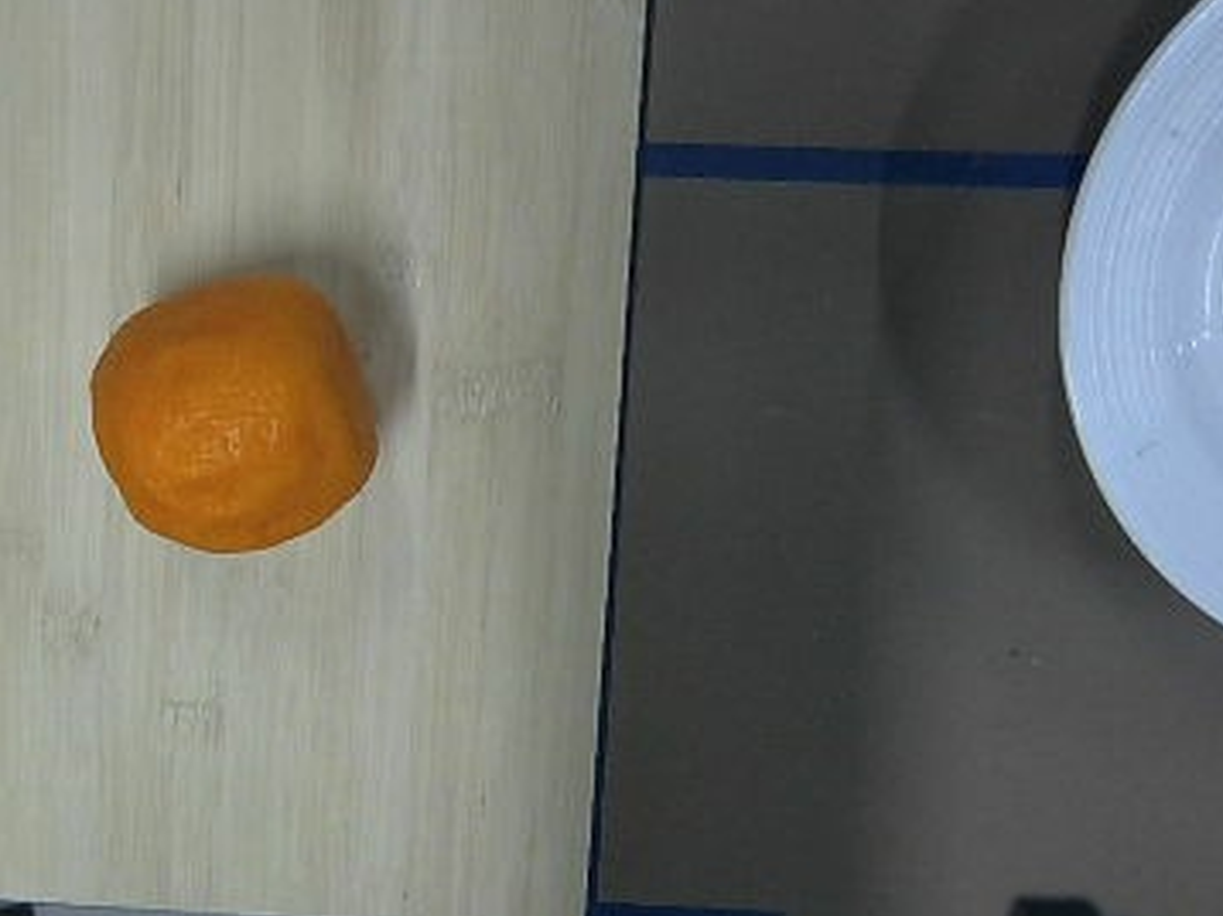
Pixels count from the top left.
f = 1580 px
From where the picture was taken, the orange is about 0.403 m away.
For the orange, the width is 0.075 m.
